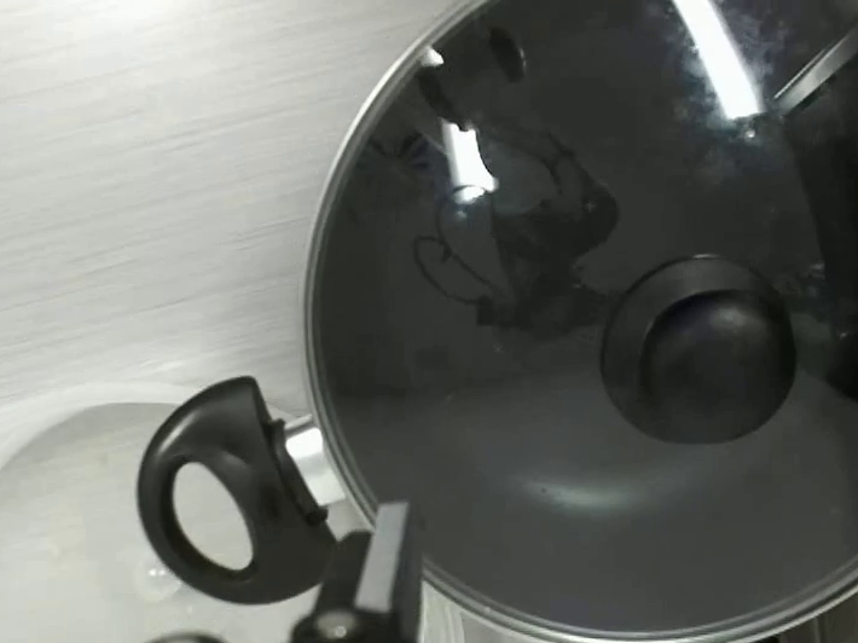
Q: Is the dark round knob thinner than 3 centimetres across? (yes/no)
A: no
Q: Is the pot handle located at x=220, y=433 too wide for fingers limited to a 9 centimetres opening? (yes/no)
A: no
Q: Answer right or left: where is the pot handle relative to the lid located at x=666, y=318 in the photo?
A: left
Q: Up or down: where is the lid in the image relative to the pot handle?
A: up
Q: Would moving the dark round knob left or right bring it to the horizontal centre of the image?
A: left
